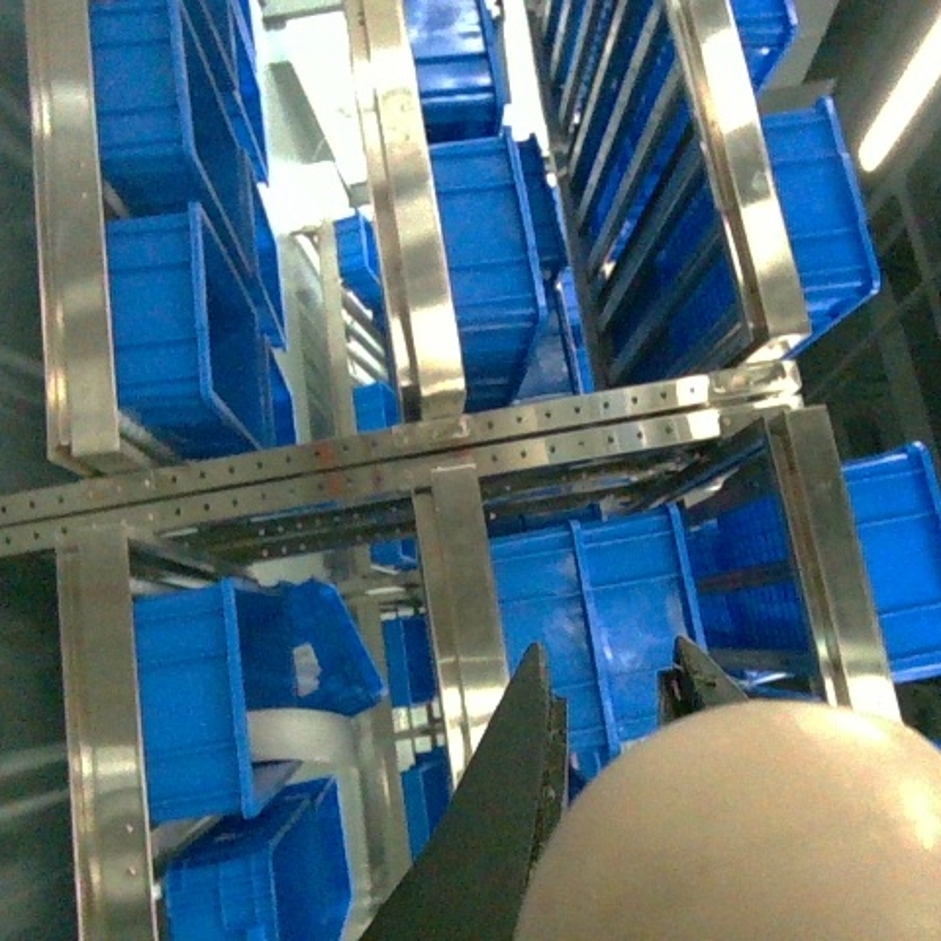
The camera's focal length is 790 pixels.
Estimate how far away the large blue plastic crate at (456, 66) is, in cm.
136.2
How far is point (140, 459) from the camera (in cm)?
131.7
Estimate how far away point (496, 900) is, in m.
0.061
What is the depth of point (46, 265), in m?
1.260
